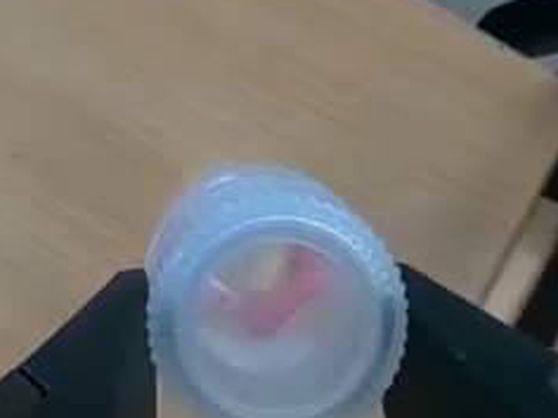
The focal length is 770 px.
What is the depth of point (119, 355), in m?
0.078
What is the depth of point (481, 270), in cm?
17.9
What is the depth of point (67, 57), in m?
0.171
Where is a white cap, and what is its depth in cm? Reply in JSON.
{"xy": [280, 305], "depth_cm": 9.6}
